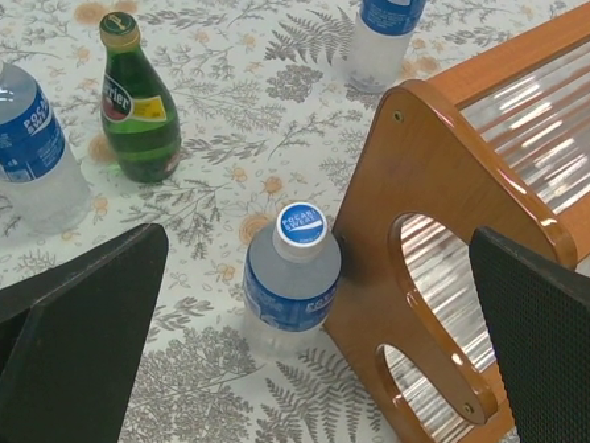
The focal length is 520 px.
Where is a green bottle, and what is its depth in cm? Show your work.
Position in the image: (140, 122)
Edge pixels: (102, 107), (163, 87)
Size in pixels = sqrt((163 - 102)^2 + (107 - 87)^2) = 64 px
True size: about 5.3 cm
Depth = focal length * true size / size in pixels = 520 * 5.3 / 64 = 43.1 cm
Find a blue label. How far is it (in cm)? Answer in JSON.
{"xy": [392, 3], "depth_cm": 51.4}
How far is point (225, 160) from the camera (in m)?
0.549
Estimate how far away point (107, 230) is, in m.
0.488
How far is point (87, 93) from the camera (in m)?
0.568
